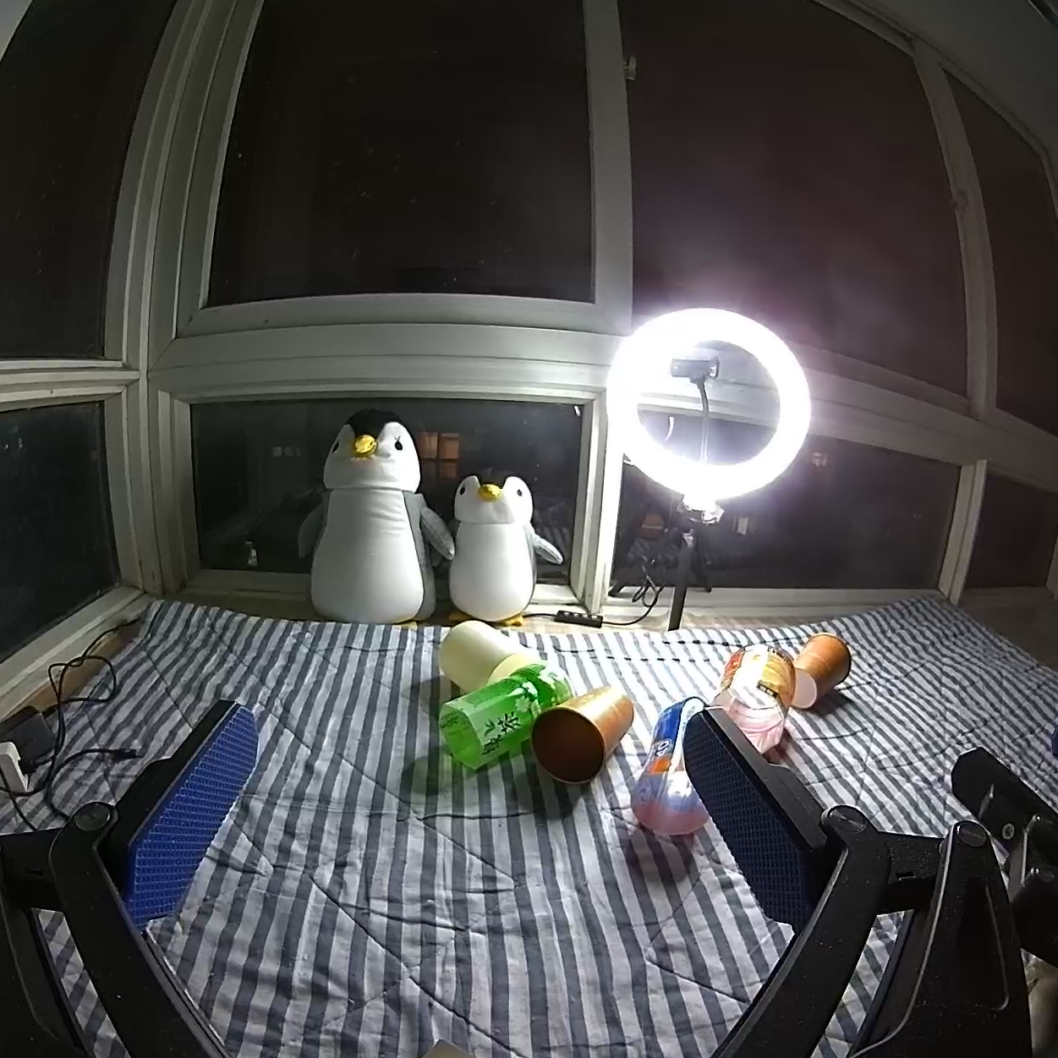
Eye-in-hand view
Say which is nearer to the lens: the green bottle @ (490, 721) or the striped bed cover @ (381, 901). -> striped bed cover
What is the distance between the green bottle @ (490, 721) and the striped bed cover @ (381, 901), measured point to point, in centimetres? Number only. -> 18.2
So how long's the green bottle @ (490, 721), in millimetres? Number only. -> 126
